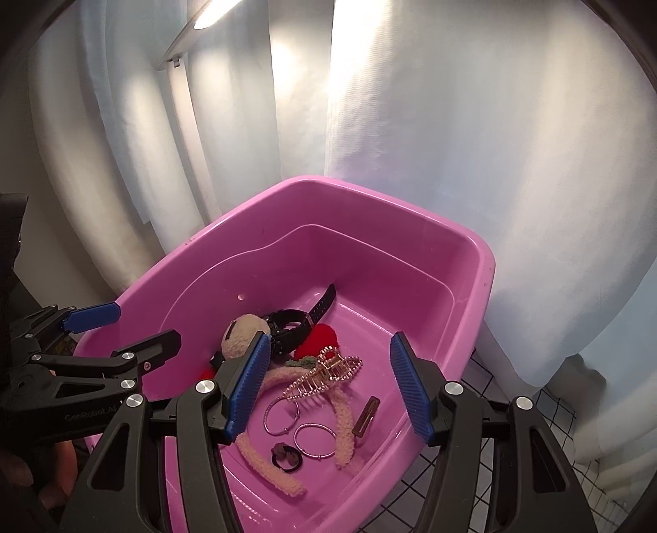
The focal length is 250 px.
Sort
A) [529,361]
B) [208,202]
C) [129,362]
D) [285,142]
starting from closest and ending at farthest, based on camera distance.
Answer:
[129,362] < [529,361] < [285,142] < [208,202]

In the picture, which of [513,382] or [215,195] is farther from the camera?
[215,195]

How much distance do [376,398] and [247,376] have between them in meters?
0.245

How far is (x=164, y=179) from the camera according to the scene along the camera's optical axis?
0.317m

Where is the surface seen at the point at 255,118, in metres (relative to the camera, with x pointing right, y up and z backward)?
(-0.136, 0.294, -0.375)

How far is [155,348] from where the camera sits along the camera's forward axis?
11.9 cm

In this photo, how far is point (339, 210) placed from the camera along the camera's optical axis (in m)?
0.293

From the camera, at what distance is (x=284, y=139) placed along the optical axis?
1.140ft

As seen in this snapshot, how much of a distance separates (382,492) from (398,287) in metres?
0.242

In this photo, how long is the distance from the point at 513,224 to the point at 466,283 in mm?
99

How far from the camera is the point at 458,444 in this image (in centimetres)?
5.3

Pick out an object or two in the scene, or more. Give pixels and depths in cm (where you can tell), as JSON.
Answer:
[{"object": "fuzzy headband", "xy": [343, 414], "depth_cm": 25.9}, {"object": "thin hoops", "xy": [314, 441]}]

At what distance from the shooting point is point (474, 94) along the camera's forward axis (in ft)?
0.559

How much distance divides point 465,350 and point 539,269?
0.429 feet

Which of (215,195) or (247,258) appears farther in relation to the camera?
(215,195)

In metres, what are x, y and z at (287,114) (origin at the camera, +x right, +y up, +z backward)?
(-0.064, 0.248, -0.314)

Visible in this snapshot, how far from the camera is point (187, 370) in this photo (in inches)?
10.48

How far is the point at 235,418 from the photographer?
2.74 inches
